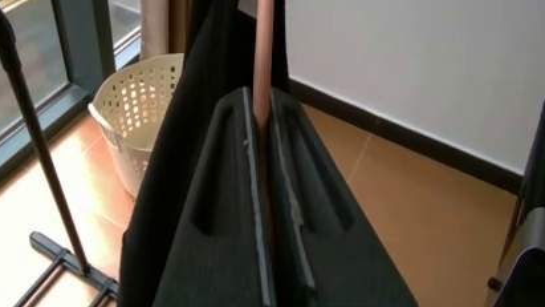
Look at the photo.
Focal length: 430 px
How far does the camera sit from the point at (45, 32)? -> 130.2 centimeters
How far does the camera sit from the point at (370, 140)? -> 164.7 centimeters
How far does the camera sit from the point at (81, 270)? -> 111.6 centimeters
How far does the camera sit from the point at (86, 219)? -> 124.2 centimeters
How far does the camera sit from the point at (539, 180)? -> 45.9 centimeters
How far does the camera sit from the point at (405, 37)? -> 142.0 centimeters
